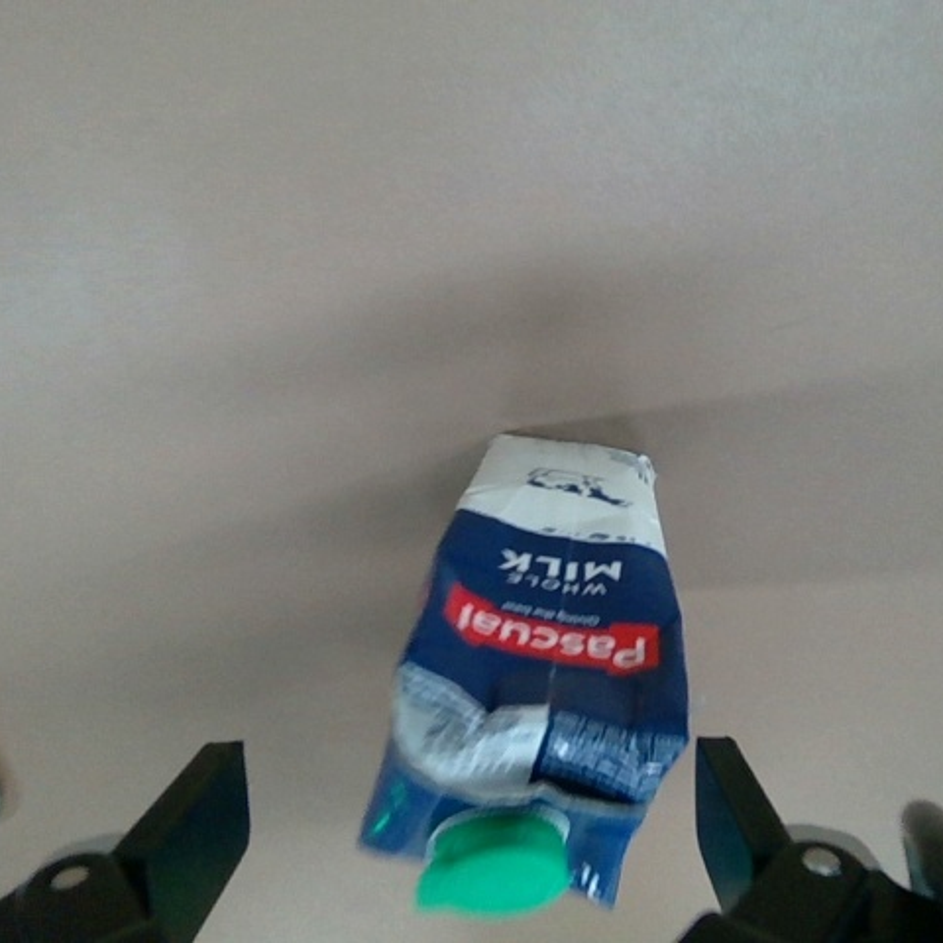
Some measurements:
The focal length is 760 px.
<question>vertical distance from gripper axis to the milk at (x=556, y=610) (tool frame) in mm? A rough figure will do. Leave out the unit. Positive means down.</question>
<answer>-19</answer>
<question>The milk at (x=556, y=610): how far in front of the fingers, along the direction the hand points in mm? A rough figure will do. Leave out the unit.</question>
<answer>40</answer>
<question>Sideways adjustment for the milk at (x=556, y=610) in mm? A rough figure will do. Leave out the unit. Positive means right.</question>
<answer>+21</answer>
